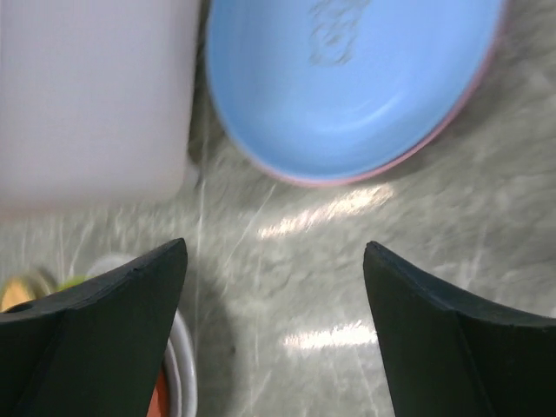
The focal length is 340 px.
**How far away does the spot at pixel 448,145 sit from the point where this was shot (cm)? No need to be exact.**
approx. 21 centimetres

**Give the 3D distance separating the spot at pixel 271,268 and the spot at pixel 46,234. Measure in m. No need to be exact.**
approx. 0.43 metres

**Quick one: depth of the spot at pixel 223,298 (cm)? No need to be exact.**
approx. 31 centimetres

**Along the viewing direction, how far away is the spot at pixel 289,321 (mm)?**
approx. 275 millimetres

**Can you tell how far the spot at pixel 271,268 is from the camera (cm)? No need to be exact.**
approx. 28 centimetres

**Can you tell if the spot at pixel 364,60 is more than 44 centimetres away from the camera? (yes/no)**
no

